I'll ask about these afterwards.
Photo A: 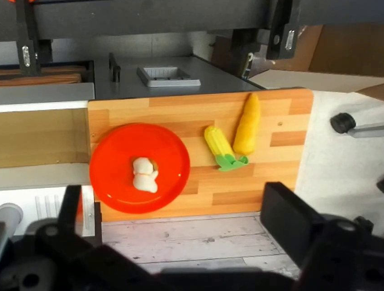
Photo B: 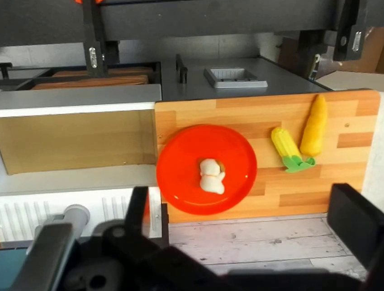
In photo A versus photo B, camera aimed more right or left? Right.
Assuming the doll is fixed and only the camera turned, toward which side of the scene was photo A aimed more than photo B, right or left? Right.
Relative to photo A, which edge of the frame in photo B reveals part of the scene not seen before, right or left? Left.
